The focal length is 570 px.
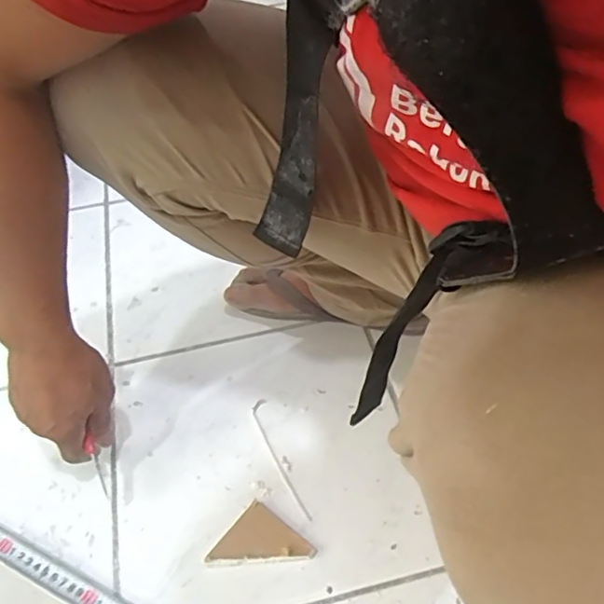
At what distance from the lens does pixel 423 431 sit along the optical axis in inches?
8.60

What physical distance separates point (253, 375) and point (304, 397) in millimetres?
63

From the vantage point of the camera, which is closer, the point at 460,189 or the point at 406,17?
the point at 406,17

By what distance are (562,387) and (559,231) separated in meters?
0.064

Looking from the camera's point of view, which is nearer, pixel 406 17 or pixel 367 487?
pixel 406 17

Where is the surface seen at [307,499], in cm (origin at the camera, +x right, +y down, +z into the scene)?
(0.5, 18.9, 54.6)

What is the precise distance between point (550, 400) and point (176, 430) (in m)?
0.473

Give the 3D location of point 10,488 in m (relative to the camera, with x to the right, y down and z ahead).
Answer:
(-0.285, 0.183, 0.559)

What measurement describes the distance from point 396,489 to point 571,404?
1.297ft

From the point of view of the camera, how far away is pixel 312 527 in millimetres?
529

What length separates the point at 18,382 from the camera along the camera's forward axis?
1.594ft

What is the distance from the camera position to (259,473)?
56.3cm

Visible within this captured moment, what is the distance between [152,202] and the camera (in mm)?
397

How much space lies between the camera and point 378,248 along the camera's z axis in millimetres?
448

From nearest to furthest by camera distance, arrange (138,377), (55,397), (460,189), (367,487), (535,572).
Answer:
(535,572), (460,189), (55,397), (367,487), (138,377)

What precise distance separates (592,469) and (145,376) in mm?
539

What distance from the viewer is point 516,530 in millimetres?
180

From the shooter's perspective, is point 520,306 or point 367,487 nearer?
point 520,306

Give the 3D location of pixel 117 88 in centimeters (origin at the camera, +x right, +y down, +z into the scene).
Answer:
(-11.2, -13.0, 34.7)

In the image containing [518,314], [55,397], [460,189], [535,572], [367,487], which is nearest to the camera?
[535,572]

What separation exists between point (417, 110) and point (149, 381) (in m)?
0.461

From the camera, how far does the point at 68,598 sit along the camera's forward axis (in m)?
0.488

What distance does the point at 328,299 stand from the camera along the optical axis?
2.010 feet
